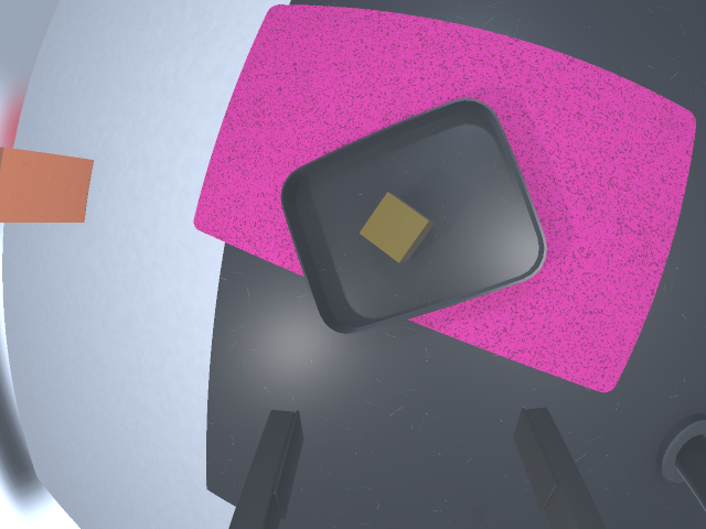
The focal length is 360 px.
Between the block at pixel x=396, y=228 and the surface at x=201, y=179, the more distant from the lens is the surface at x=201, y=179.
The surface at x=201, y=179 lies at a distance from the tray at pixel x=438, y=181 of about 1.518 m.
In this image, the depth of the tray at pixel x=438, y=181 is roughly 0.347 m.
